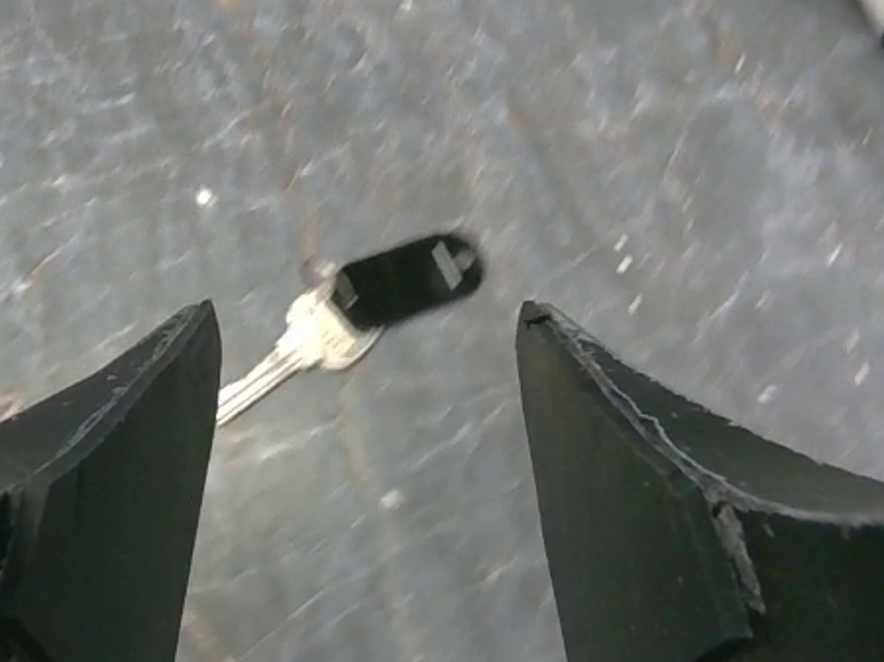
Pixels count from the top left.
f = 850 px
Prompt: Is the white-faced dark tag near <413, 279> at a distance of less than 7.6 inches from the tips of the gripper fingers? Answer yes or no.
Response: yes

